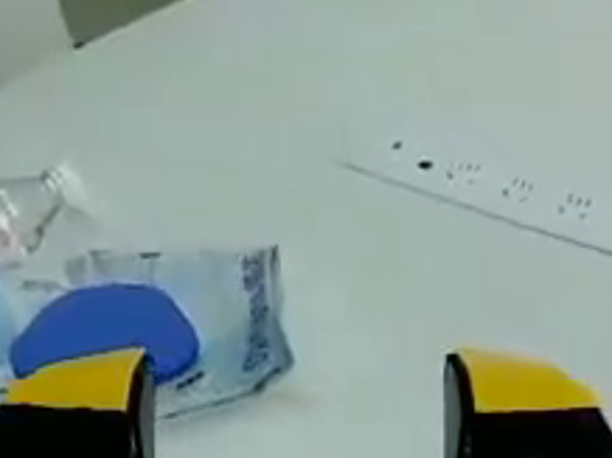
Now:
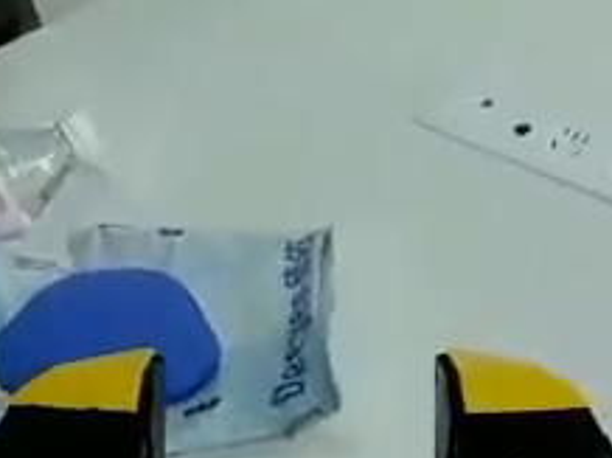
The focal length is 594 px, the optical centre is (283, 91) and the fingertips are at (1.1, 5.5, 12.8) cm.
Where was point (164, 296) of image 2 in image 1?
[149, 303]
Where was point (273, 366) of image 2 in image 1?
[241, 349]
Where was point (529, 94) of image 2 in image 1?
[436, 134]
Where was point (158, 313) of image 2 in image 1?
[146, 317]
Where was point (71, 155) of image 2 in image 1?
[60, 198]
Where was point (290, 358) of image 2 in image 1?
[254, 340]
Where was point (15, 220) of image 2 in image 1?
[17, 252]
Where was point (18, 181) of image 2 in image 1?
[18, 219]
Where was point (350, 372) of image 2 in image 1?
[300, 348]
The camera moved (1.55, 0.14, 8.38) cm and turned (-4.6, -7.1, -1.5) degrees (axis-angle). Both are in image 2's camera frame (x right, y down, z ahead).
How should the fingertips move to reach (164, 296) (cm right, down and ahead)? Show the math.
Same point in image 1: (149, 303)
Lens distortion: noticeable, but triangulation still works here
Without the rotation = (149, 303) rotated by (4.6, 7.1, 1.5) degrees = (222, 244)
Parallax in x = 222 - 164 = 58 px
Pixels from centre = 222 - 283 = -61 px
Depth = (focal length × move right - pixels from centre × move ahead) / parallax = (594 × 1.55 - (-61) × 8.38) / 58 = (920.7 - (-511.18)) / 58 = 1431.88 / 58 = 24.7 cm
Right of the camera ≈ -5.3 cm
Down from the camera ≈ 9.0 cm
Offset = (right, down, depth) - fingertips = (-5.3, 9.0, 24.7) - (1.1, 5.5, 12.8) = (-6.4, 3.5, 11.9) cm
Between the fingers? no
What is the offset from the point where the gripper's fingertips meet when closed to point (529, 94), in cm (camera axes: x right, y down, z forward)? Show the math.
Same point in image 1: (436, 134)
Lens distortion: too large to triangulate
Depth ≈ 34.7 cm
Right of the camera ≈ 15.3 cm
Down from the camera ≈ 0.1 cm
Offset = (right, down, depth) - fingertips = (15.3, 0.1, 34.7) - (1.1, 5.5, 12.8) = (14.2, -5.4, 21.9) cm
Between the fingers? no
